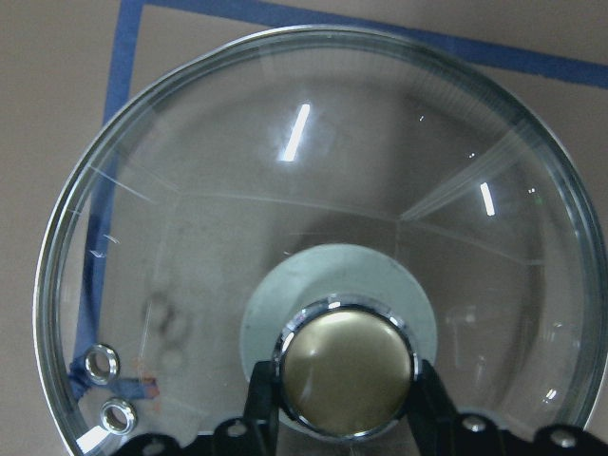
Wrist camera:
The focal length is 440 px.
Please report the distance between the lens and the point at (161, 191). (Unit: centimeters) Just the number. 20.2
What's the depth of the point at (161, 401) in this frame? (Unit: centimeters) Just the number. 21.7
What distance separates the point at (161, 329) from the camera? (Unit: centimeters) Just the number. 21.3
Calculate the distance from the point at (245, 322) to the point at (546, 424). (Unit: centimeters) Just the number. 14.9
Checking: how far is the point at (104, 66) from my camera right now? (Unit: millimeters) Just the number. 196
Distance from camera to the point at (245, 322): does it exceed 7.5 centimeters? yes
